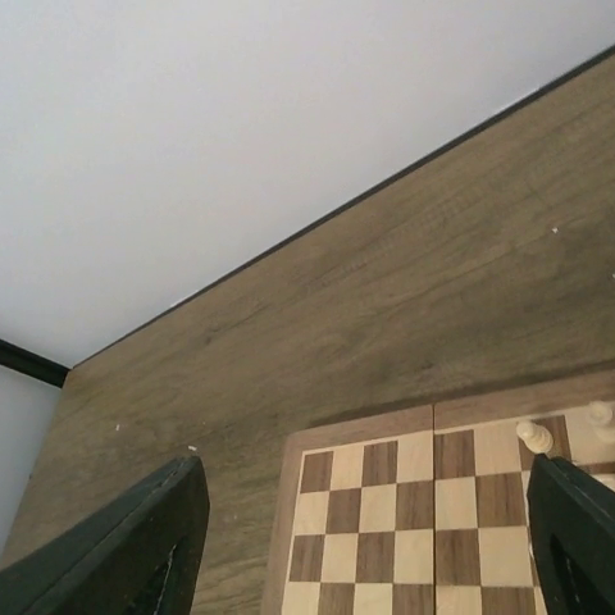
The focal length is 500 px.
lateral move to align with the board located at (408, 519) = Right 1.1 in.
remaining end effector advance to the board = 6.5 in.
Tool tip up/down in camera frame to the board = Down.
